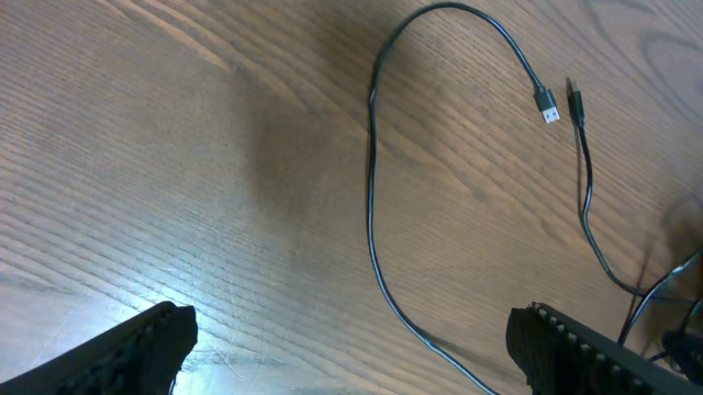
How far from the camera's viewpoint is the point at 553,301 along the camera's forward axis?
337 mm

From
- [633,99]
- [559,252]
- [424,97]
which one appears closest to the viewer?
[424,97]

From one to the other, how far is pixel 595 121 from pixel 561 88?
0.172 ft

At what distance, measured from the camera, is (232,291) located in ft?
0.84

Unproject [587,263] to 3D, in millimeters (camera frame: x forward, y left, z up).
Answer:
(351, -231, -65)

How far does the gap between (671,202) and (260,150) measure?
438mm

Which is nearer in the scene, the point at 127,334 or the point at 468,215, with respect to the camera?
the point at 127,334

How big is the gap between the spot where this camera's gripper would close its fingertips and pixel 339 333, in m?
0.20

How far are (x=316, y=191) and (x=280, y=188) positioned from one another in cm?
2.8

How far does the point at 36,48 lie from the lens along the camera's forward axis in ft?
0.75

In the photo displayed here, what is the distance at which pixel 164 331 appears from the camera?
0.09 m

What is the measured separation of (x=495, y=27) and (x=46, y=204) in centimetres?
38.2

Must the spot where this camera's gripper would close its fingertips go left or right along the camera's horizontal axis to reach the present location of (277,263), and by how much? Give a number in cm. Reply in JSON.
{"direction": "left", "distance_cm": 5.6}

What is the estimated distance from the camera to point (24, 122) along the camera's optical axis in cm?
22.5

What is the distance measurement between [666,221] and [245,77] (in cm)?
45.2

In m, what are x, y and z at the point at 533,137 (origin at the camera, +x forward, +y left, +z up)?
(0.338, -0.170, 0.057)

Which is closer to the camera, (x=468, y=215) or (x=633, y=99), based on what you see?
(x=468, y=215)

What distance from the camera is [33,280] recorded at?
22.4cm

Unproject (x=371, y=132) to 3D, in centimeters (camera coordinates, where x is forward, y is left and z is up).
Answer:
(29.1, -1.4, 5.4)

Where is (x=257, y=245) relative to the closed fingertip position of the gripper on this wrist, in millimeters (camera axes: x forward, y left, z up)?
(168, 70, -1)

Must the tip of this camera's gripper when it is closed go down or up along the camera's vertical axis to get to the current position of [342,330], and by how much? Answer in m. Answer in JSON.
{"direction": "down", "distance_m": 0.070}

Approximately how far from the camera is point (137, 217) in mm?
241

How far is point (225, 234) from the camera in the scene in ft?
0.84

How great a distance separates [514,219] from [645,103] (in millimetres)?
215

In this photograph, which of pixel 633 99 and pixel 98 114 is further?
pixel 633 99

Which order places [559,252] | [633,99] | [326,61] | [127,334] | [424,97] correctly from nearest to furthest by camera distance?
1. [127,334]
2. [326,61]
3. [424,97]
4. [559,252]
5. [633,99]

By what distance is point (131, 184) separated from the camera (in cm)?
24.1
